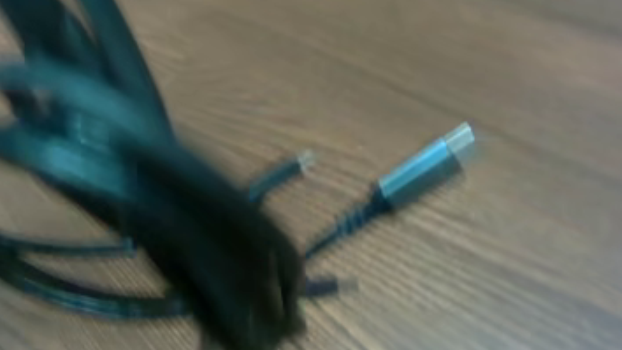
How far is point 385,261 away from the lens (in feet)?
1.409

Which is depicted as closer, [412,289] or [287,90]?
[412,289]

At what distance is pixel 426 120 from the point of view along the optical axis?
519mm

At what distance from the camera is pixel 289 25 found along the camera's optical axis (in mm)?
649

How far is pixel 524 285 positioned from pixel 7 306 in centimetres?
39.9

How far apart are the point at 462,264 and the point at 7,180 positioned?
44.1 cm

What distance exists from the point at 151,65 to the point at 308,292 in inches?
14.12

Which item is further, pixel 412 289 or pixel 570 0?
pixel 570 0

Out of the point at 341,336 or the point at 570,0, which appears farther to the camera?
the point at 570,0

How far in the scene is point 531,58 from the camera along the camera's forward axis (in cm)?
55.1

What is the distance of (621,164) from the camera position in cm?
45.8

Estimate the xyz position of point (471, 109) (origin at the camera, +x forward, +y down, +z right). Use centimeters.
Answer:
(51.9, -5.7, 13.9)

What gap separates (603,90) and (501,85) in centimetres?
8.0

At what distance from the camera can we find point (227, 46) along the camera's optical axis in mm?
642

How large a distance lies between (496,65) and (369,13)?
0.521 feet

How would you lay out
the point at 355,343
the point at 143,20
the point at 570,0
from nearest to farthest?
the point at 355,343, the point at 570,0, the point at 143,20

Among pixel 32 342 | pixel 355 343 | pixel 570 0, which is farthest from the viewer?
pixel 570 0

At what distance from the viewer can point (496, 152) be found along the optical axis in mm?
483

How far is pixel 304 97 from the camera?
0.564 m

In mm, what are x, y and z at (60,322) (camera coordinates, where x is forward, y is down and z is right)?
(431, 117, -199)

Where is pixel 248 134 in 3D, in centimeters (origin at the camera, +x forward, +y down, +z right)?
(54.2, -3.8, -6.1)

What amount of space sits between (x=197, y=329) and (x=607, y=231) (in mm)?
298

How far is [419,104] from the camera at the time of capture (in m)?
0.534
